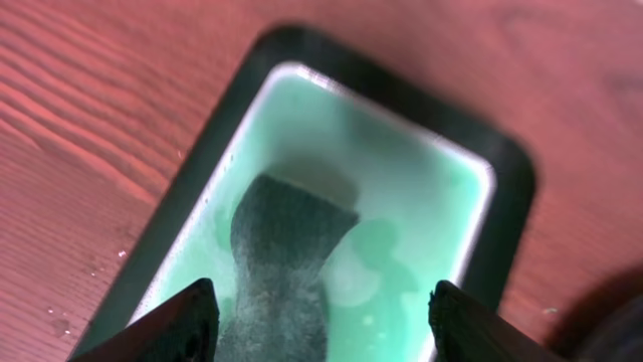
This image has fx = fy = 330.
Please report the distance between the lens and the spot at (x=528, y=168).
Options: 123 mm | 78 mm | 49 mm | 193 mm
193 mm
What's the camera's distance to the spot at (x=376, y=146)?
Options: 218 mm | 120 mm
218 mm
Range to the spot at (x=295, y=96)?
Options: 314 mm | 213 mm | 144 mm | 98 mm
213 mm
